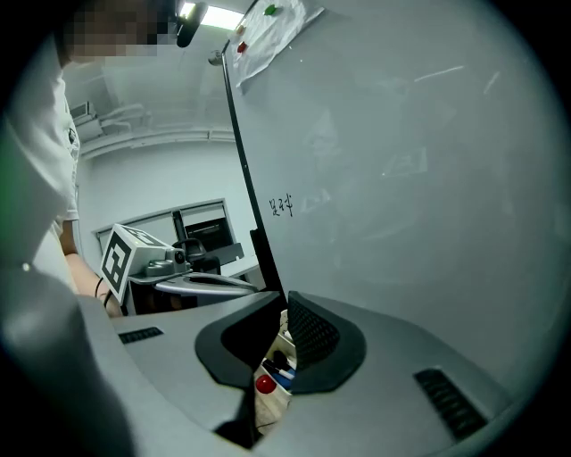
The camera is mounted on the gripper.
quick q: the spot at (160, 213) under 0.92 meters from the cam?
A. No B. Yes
A.
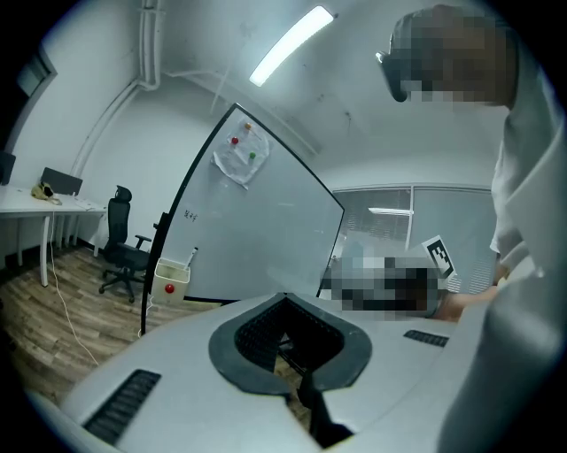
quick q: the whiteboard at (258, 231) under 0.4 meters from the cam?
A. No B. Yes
A.
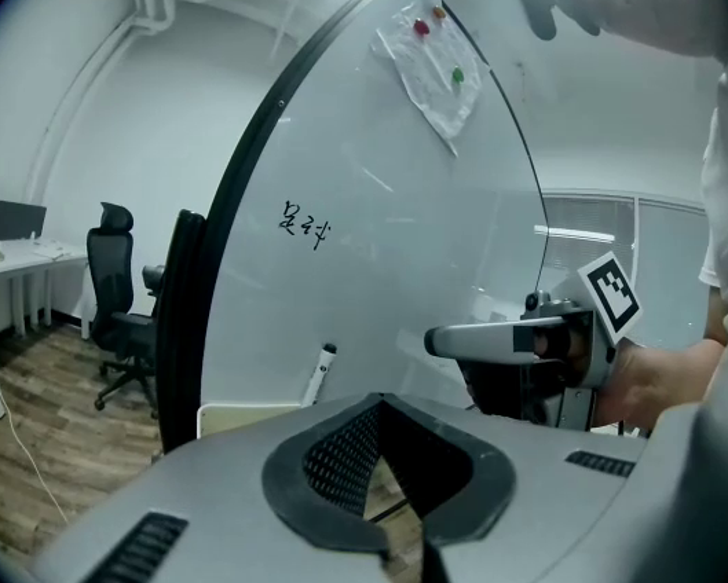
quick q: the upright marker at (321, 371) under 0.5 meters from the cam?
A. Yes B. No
A.
